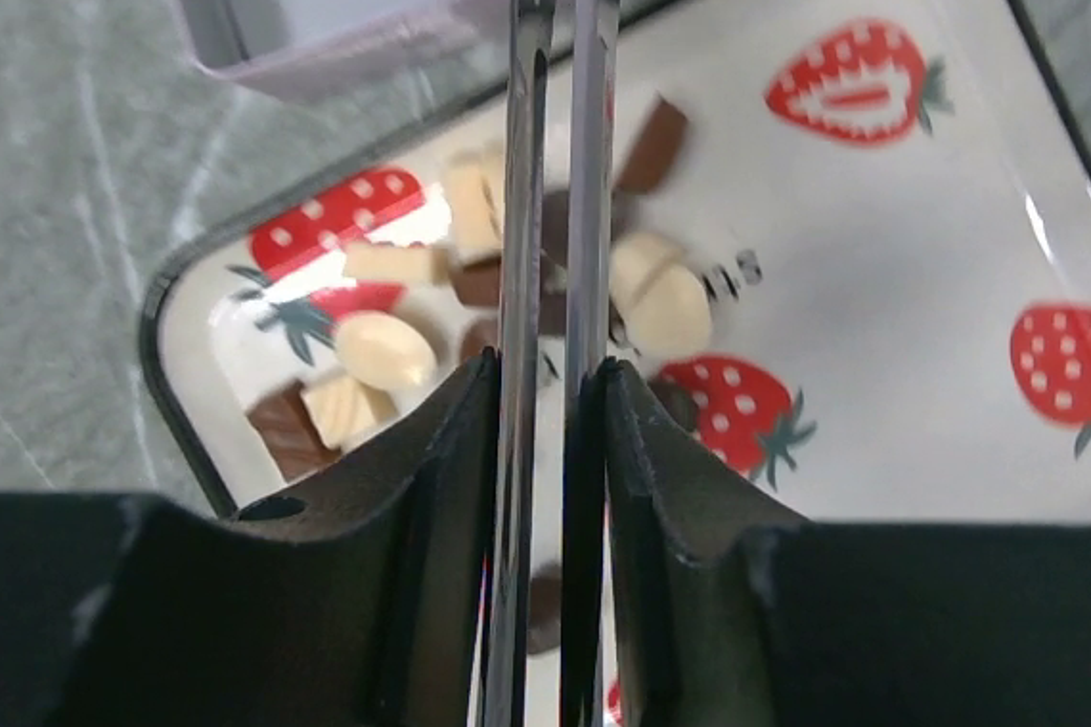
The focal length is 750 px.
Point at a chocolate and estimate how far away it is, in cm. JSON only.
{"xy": [282, 421], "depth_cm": 28.4}
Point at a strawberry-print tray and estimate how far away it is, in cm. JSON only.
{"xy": [940, 341], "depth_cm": 28.9}
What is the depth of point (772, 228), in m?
0.288
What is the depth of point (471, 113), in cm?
28.1
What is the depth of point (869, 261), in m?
0.288
